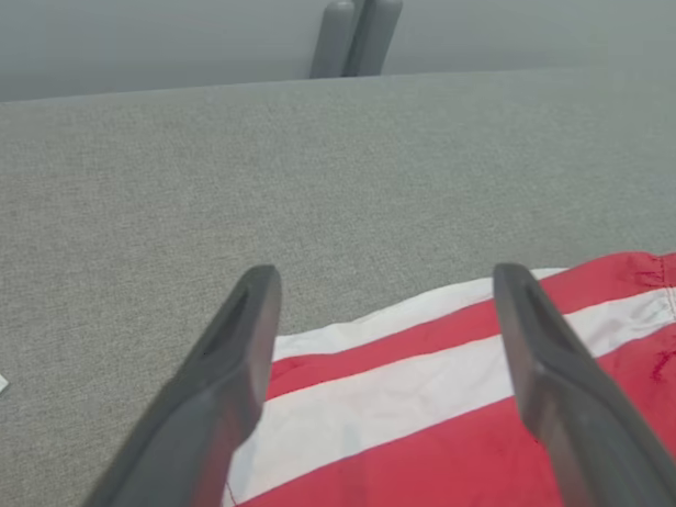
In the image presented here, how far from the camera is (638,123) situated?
46.7cm

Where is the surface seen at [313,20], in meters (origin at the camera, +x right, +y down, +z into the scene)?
(-0.032, -0.293, 0.671)

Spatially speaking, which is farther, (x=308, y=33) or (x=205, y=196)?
(x=308, y=33)

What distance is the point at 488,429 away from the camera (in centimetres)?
28.1

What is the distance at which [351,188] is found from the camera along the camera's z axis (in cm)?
35.5

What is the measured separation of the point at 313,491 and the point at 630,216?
306mm

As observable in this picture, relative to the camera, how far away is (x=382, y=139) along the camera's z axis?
0.39 metres

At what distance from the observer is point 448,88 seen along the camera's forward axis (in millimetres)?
439

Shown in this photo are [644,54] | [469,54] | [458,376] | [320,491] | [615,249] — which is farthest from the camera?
[644,54]

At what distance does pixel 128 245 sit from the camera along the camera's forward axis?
1.009 ft

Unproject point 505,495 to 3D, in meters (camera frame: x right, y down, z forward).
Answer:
(0.081, 0.117, 0.265)

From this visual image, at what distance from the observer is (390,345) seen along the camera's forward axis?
28.8 centimetres

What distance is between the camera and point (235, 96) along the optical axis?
0.39 meters

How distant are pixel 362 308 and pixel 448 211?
96 millimetres

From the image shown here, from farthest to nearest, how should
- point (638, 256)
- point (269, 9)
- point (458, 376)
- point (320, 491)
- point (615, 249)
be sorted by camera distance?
point (269, 9) → point (615, 249) → point (638, 256) → point (458, 376) → point (320, 491)

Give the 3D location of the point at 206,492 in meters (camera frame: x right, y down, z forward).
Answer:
(-0.016, 0.030, 0.072)

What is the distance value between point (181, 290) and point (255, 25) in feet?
1.50

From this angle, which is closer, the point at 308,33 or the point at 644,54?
the point at 308,33

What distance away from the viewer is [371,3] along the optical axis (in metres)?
0.69

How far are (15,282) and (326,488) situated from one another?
0.18 metres

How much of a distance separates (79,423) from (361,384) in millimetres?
128

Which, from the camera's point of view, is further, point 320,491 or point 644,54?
point 644,54

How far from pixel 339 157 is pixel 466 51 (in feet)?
1.87
